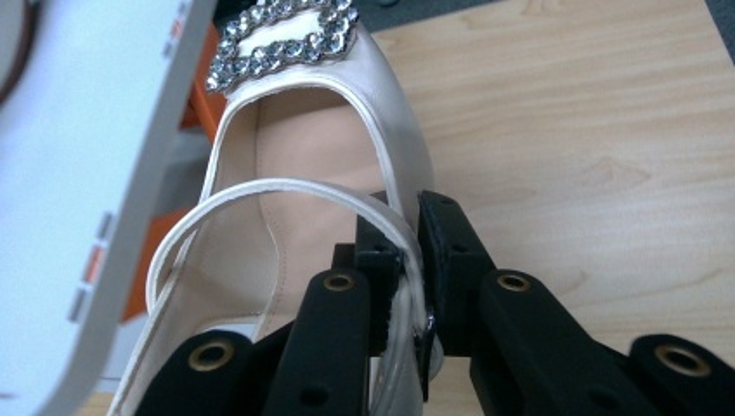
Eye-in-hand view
What depth does the camera see the spot at x=460, y=39 at? (in mm) A rough figure will do. Number only.
=> 333
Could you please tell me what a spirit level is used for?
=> Checking whether a surface is level.
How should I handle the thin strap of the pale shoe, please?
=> Gently, without pulling hard.
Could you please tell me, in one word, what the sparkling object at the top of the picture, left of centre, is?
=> Buckle
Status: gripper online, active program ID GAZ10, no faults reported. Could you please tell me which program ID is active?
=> The active program ID is GAZ10.
For this image, determine the depth of the cream heeled shoe at x=314, y=146. (in mm) A rough figure will do. Number only.
=> 187
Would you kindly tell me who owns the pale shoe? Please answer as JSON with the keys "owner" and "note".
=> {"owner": null, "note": "I can't tell who owns it from the photo."}
